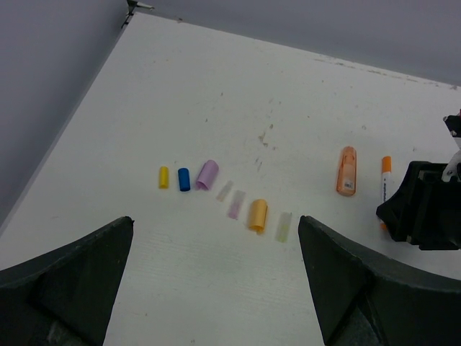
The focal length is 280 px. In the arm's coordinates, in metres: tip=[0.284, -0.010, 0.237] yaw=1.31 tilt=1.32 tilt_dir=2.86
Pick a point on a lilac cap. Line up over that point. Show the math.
Lilac cap: pixel (207, 175)
Spot straight below the gripper: (212, 278)
Gap right in the image: about -0.013 m
Gap up in the image: about 0.133 m
Image right, in the arm's axes = (cos(yaw), sin(yaw)) = (cos(1.31), sin(1.31)) = (0.258, 0.966)
Image up, in the arm's axes = (-sin(yaw), cos(yaw)) = (-0.966, 0.258)
Move = gap right * image right + gap up * image up = -0.013 * (0.258, 0.966) + 0.133 * (-0.966, 0.258) = (-0.132, 0.022) m
Target = tip + move = (0.284, -0.010) + (-0.132, 0.022) = (0.152, 0.012) m
Length of the move = sqrt((-0.132)^2 + 0.022^2) = 0.134 m
Lined up already (within 0.02 m)? 0.134 >= 0.02, so no
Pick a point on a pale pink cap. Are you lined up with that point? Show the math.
Pale pink cap: pixel (236, 204)
Spot straight below the gripper: (212, 278)
Gap right in the image: about 0.029 m
Gap up in the image: about 0.099 m
Image right, in the arm's axes = (cos(yaw), sin(yaw)) = (cos(1.31), sin(1.31)) = (0.258, 0.966)
Image up, in the arm's axes = (-sin(yaw), cos(yaw)) = (-0.966, 0.258)
Move = gap right * image right + gap up * image up = 0.029 * (0.258, 0.966) + 0.099 * (-0.966, 0.258) = (-0.088, 0.054) m
Target = tip + move = (0.284, -0.010) + (-0.088, 0.054) = (0.196, 0.044) m
Length of the move = sqrt((-0.088)^2 + 0.054^2) = 0.103 m
Lined up (within 0.02 m)? 0.103 >= 0.02, so no
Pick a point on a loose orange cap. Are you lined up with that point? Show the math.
Loose orange cap: pixel (257, 215)
Spot straight below the gripper: (212, 278)
Gap right in the image: about 0.056 m
Gap up in the image: about 0.078 m
Image right, in the arm's axes = (cos(yaw), sin(yaw)) = (cos(1.31), sin(1.31)) = (0.258, 0.966)
Image up, in the arm's axes = (-sin(yaw), cos(yaw)) = (-0.966, 0.258)
Move = gap right * image right + gap up * image up = 0.056 * (0.258, 0.966) + 0.078 * (-0.966, 0.258) = (-0.061, 0.074) m
Target = tip + move = (0.284, -0.010) + (-0.061, 0.074) = (0.223, 0.064) m
Length of the move = sqrt((-0.061)^2 + 0.074^2) = 0.096 m
Lined up (within 0.02 m)? 0.096 >= 0.02, so no
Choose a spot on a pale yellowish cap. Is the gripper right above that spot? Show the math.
Pale yellowish cap: pixel (284, 226)
Spot straight below the gripper: (212, 278)
Gap right in the image: about 0.096 m
Gap up in the image: about 0.068 m
Image right, in the arm's axes = (cos(yaw), sin(yaw)) = (cos(1.31), sin(1.31)) = (0.258, 0.966)
Image up, in the arm's axes = (-sin(yaw), cos(yaw)) = (-0.966, 0.258)
Move = gap right * image right + gap up * image up = 0.096 * (0.258, 0.966) + 0.068 * (-0.966, 0.258) = (-0.041, 0.110) m
Target = tip + move = (0.284, -0.010) + (-0.041, 0.110) = (0.243, 0.100) m
Length of the move = sqrt((-0.041)^2 + 0.110^2) = 0.117 m
Lined up (within 0.02 m)? 0.117 >= 0.02, so no
